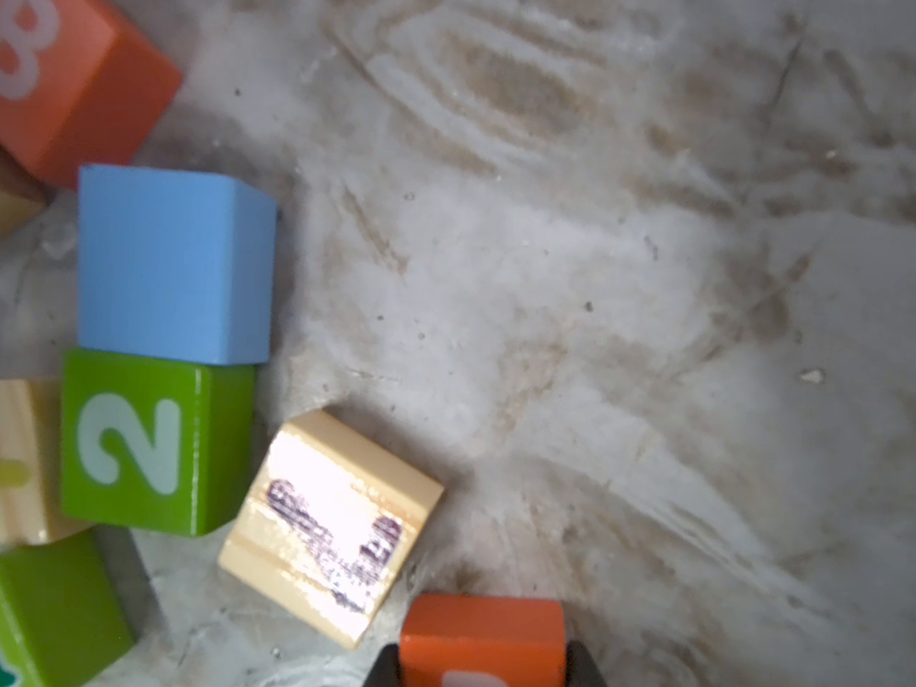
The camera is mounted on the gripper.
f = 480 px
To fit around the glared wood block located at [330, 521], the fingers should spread 3.0 centimetres.
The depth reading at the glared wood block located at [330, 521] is 8.4 centimetres.
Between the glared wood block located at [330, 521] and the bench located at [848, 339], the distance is 9.8 centimetres.
